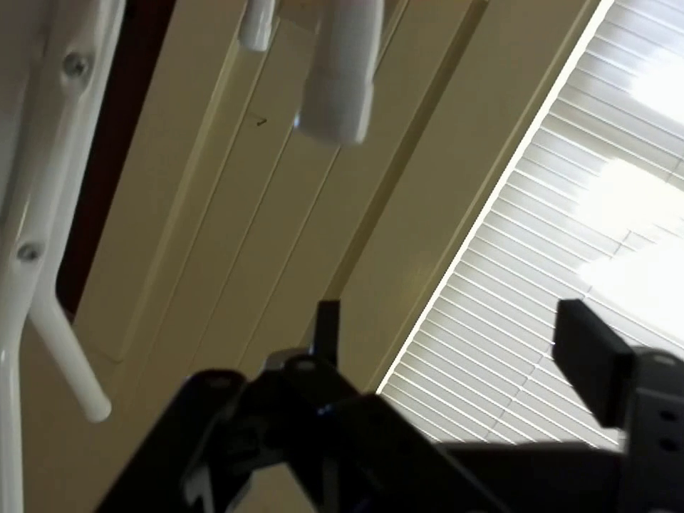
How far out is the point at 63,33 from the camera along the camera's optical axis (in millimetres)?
193

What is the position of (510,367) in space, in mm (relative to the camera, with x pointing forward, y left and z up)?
(786, -256, -168)

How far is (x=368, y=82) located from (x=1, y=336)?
0.20 metres

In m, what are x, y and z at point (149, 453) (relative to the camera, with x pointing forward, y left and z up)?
(0.091, 0.033, -0.034)

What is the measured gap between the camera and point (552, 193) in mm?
721

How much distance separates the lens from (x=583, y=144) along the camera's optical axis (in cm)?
69.7

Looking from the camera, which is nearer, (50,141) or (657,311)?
(50,141)

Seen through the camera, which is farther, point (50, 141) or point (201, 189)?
point (201, 189)

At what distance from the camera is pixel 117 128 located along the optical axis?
0.93m

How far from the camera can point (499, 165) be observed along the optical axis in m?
0.73

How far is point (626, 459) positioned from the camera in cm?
8.2

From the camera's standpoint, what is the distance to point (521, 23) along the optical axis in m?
0.69

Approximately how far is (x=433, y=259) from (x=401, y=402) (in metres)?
0.25

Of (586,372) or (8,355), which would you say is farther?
(8,355)

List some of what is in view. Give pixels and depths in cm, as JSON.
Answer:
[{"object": "white hook", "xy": [338, 93], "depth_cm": 13.1}]

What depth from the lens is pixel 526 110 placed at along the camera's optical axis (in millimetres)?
704

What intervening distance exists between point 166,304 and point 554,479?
0.95 meters

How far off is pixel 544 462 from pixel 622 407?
0.05m
